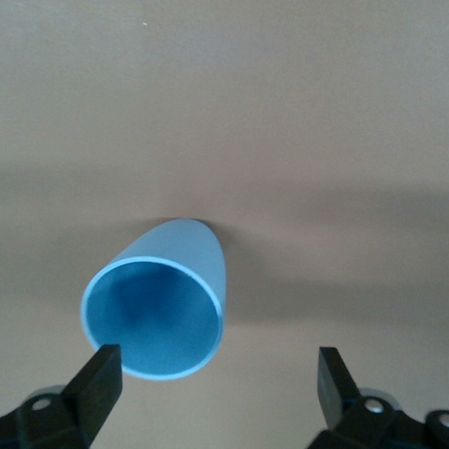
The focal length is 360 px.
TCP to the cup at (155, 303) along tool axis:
10 cm
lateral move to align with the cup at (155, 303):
Left by 5 cm
